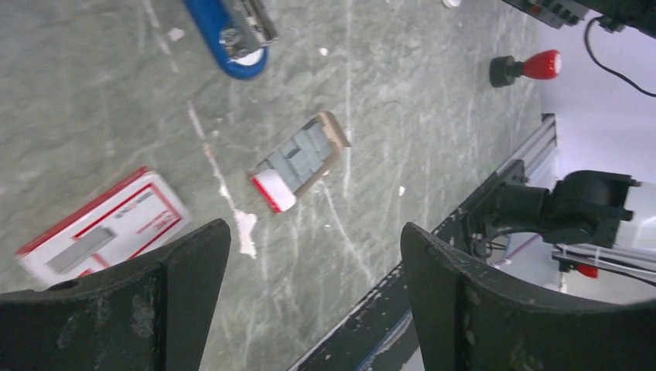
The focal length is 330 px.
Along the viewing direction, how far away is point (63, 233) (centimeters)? 15.4 cm, roughly.
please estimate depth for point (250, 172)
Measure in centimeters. That's 22.9 cm.
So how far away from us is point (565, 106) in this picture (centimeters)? Approximately 62.7 cm.
